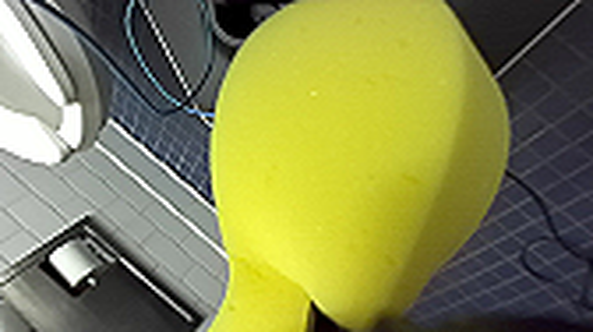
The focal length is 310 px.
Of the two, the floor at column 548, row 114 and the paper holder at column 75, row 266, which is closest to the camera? The floor is nearer the lens.
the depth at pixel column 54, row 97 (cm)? Pixel column 54, row 97 sits about 47.3cm away.
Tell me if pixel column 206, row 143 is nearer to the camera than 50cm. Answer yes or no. No
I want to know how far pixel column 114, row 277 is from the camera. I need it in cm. Its depth is about 101.2cm.
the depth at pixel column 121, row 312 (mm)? 965mm.
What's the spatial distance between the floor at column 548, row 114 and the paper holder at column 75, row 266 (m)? Somewhere around 1.258m.
